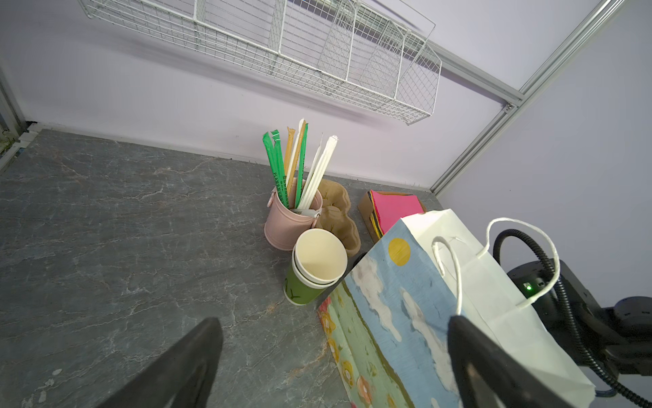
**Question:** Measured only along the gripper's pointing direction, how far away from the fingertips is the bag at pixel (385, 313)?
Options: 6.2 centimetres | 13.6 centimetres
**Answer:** 13.6 centimetres

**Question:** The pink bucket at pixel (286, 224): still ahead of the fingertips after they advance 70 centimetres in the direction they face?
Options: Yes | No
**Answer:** No

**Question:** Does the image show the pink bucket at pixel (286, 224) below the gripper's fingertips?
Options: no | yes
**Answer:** no

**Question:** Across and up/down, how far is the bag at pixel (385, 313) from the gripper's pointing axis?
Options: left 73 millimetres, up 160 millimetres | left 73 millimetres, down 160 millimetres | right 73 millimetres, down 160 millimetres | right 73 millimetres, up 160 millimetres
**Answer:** right 73 millimetres, down 160 millimetres

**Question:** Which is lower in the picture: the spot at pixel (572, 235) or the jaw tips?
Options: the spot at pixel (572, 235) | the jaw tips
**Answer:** the jaw tips

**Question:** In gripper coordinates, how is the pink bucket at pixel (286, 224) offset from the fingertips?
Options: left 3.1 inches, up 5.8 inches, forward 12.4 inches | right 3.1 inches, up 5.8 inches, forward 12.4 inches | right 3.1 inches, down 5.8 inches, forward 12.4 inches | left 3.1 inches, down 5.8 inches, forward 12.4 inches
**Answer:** left 3.1 inches, down 5.8 inches, forward 12.4 inches

